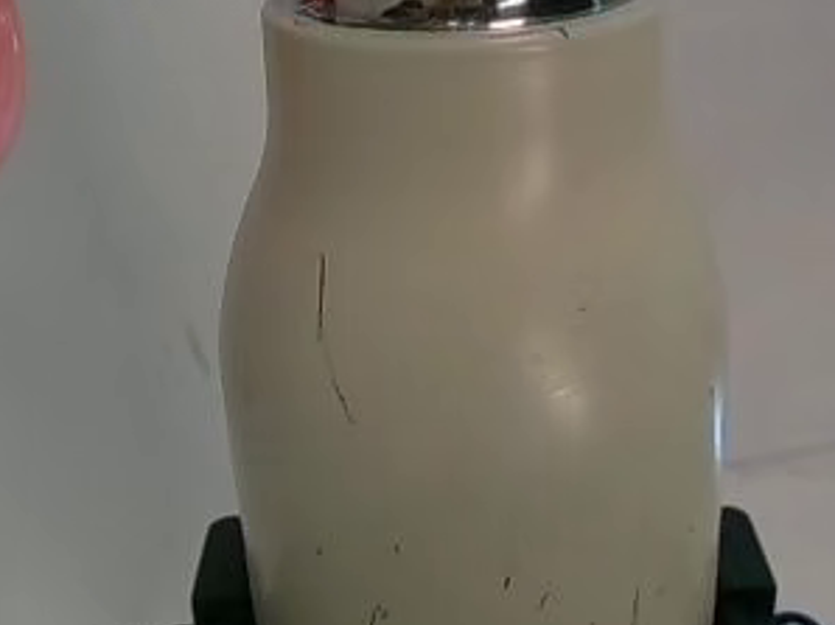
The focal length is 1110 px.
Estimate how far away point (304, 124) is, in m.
0.122
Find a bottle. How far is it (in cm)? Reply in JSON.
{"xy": [474, 292], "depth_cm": 11.9}
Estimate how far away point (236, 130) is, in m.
0.466
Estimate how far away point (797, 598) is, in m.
0.525
